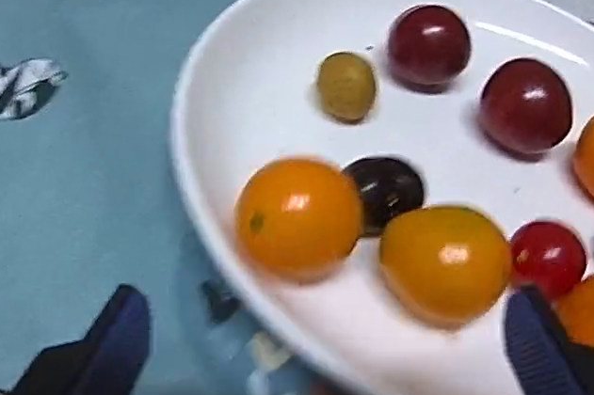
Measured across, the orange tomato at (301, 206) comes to 4 centimeters.
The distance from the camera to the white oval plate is 23 centimeters.
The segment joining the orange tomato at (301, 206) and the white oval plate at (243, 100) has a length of 8 centimeters.
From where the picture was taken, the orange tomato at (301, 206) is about 16 centimeters away.
